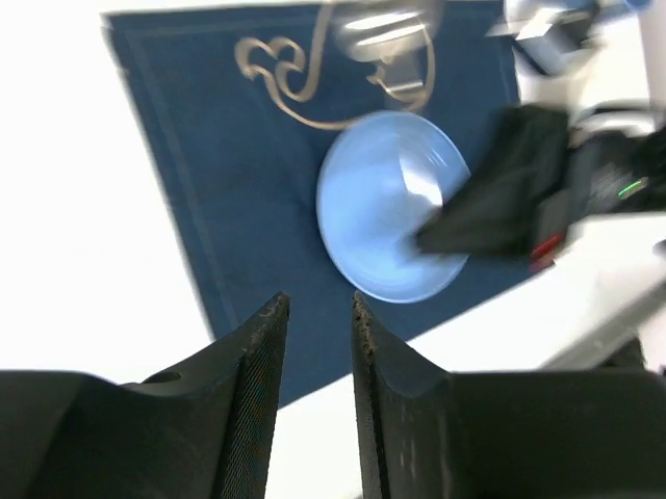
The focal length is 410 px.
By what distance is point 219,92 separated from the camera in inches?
14.40

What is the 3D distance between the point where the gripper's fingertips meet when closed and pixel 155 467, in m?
0.102

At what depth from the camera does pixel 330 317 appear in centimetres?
42.0

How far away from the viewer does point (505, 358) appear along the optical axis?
54.7cm

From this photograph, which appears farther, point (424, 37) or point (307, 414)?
point (424, 37)

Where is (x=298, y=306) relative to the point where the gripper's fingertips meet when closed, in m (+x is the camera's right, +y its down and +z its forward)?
(-0.028, 0.036, 0.255)

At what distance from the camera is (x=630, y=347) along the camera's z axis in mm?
665

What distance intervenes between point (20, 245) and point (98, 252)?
5.2cm

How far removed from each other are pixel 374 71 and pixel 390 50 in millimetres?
35

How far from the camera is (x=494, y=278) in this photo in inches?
20.76

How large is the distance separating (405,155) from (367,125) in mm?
66

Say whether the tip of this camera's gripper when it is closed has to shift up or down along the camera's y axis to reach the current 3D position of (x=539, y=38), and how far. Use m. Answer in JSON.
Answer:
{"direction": "up", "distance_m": 0.154}

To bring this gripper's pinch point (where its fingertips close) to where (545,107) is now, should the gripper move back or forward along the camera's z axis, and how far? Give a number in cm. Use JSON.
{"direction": "forward", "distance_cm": 10.9}

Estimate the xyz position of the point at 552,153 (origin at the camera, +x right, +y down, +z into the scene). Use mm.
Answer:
(140, -64, 259)

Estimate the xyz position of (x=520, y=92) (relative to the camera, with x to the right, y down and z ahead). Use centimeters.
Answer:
(25.2, -21.7, 54.4)

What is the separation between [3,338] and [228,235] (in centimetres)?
18.4

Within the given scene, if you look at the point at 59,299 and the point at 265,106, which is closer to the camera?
the point at 59,299

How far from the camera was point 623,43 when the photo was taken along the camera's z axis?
65.3cm

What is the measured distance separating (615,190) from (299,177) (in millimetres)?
261

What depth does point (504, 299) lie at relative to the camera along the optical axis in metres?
0.541

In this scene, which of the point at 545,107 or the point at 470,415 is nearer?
the point at 470,415

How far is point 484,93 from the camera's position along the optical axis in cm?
51.3

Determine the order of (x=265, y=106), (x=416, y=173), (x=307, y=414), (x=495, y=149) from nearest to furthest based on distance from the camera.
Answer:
1. (x=495, y=149)
2. (x=265, y=106)
3. (x=307, y=414)
4. (x=416, y=173)

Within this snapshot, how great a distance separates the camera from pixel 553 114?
25.2 cm

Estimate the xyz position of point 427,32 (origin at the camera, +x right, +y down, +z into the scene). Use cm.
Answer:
(10.9, -25.6, 47.1)

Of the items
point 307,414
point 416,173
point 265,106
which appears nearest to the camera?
point 265,106

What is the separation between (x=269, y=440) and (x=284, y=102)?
346 millimetres
